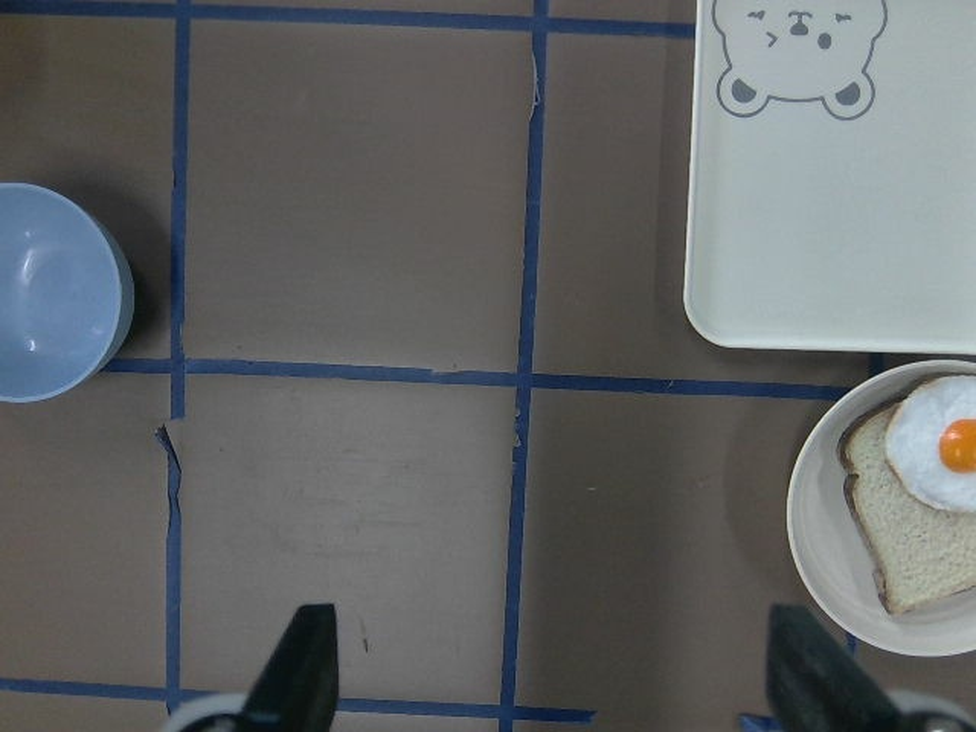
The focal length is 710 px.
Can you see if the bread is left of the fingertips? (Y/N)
N
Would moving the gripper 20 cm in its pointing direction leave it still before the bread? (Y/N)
Y
